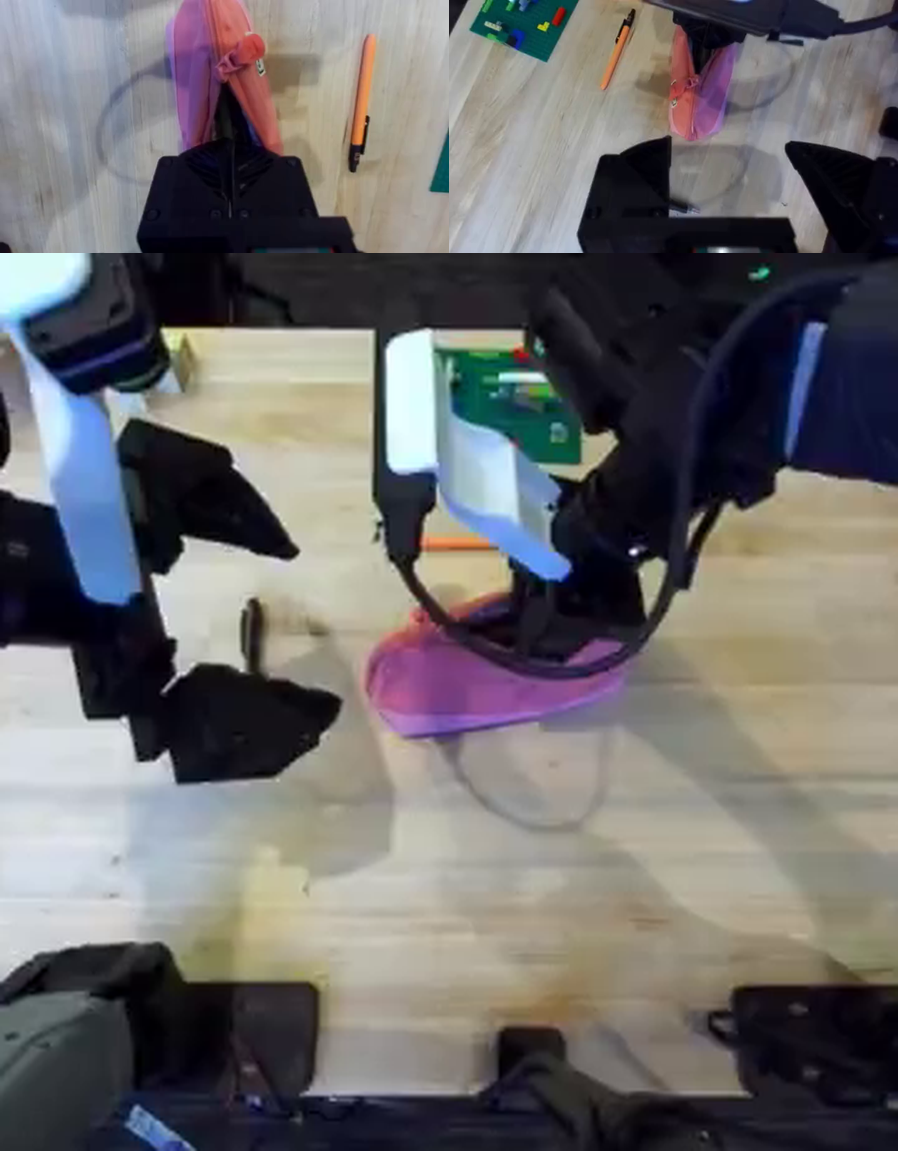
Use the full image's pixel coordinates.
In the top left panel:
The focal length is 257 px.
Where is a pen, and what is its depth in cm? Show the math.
Pixel: (362, 98)
Edge pixels: (354, 171), (372, 35)
Span in the image = √((372 − 354)² + (171 − 35)²) = 137 px
Physical span ≈ 14.4 cm
Depth = focal length × physical span / span in the image = 257 × 14.4 / 137 = 27.0 cm
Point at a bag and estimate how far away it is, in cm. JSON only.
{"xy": [209, 77], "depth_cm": 18.0}
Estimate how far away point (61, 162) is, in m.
0.276
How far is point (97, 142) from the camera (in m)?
0.272
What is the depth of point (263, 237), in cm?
10.6
